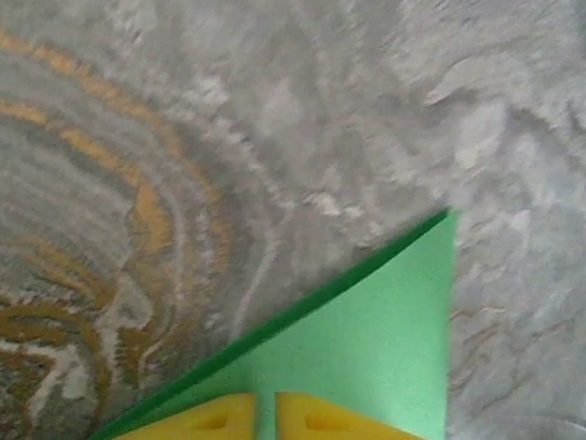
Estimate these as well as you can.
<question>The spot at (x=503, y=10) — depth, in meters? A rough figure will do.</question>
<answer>0.13 meters</answer>
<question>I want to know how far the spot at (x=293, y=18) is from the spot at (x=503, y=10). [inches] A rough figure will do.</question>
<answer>3 inches</answer>
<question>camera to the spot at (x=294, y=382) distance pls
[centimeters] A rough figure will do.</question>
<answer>11 centimeters</answer>
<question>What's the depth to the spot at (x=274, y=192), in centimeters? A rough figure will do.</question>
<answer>9 centimeters</answer>
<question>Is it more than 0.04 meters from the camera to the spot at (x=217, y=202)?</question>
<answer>Yep</answer>
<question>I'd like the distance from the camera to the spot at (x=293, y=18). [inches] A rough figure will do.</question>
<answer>3 inches</answer>
